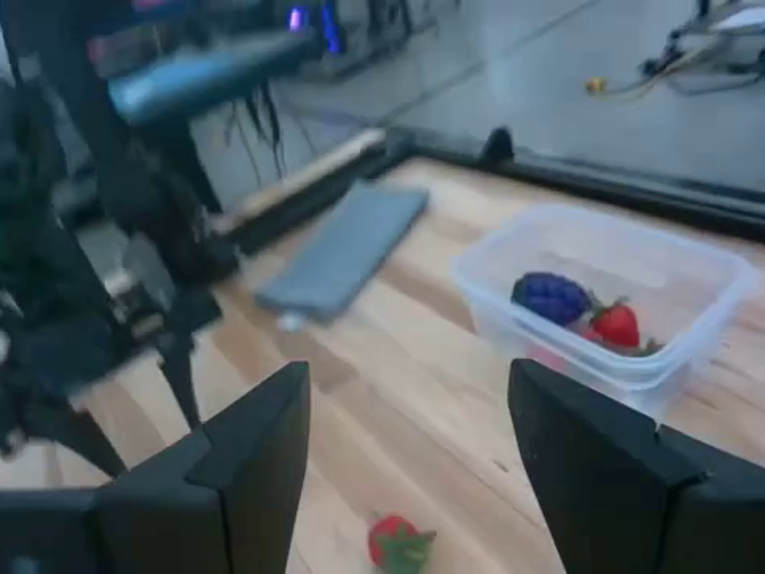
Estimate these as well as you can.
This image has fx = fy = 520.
Using the camera on the wrist, should the hand be nudged up or down to point right at the strawberry @ (397, 544)?
Direction: down.

